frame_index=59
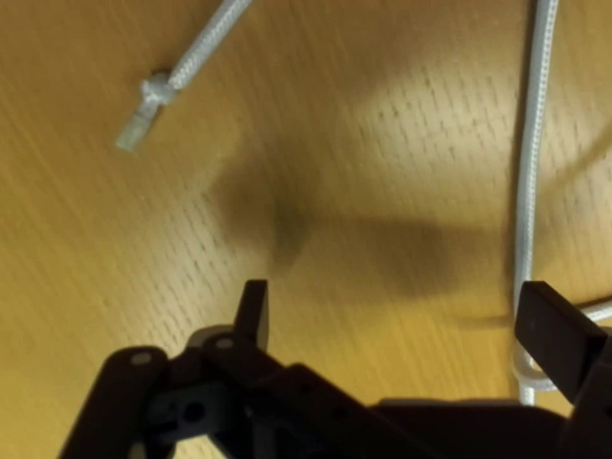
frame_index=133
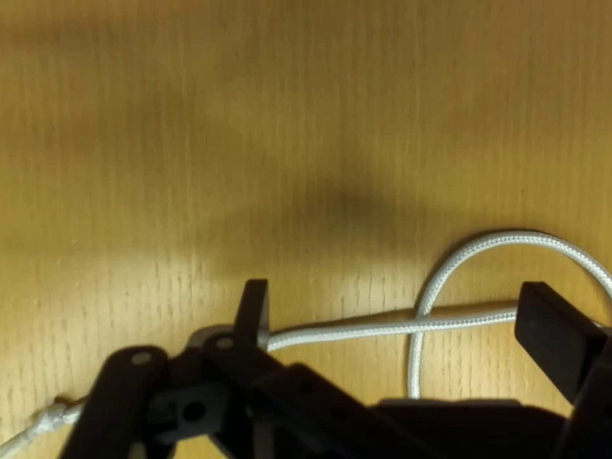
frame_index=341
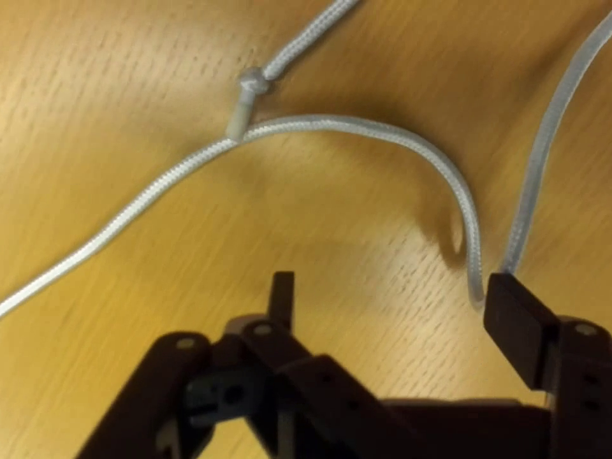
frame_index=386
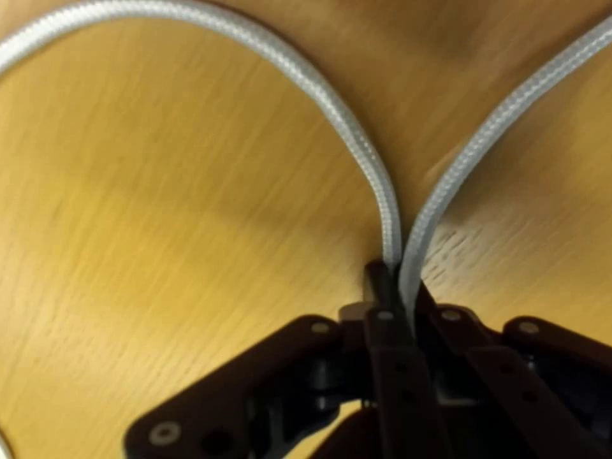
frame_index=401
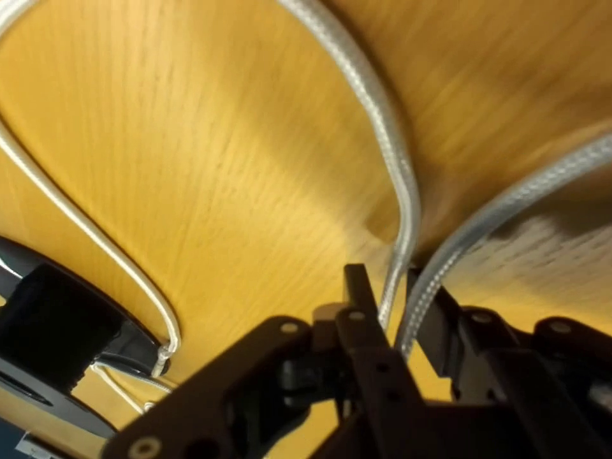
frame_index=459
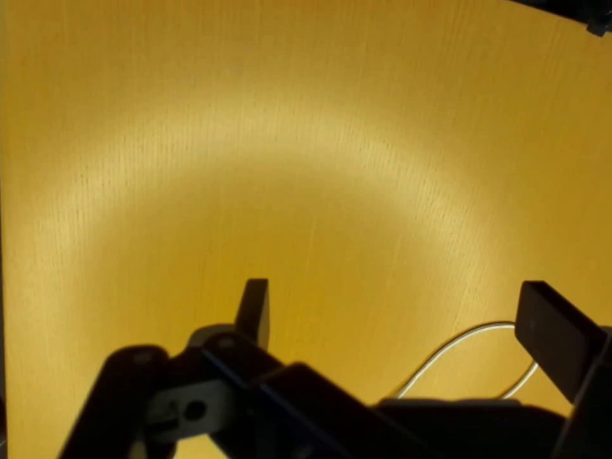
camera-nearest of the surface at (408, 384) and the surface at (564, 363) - the surface at (564, 363)
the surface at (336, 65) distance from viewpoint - 468 mm
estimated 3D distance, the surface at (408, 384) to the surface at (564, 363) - 567 mm
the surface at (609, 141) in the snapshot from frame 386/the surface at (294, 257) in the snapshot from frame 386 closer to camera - the surface at (609, 141) in the snapshot from frame 386
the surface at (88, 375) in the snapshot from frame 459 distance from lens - 614 mm
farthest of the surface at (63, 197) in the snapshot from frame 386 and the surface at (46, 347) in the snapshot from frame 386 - the surface at (46, 347) in the snapshot from frame 386
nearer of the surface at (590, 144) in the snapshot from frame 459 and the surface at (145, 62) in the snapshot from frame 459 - the surface at (145, 62) in the snapshot from frame 459
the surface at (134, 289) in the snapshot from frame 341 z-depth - 226 mm
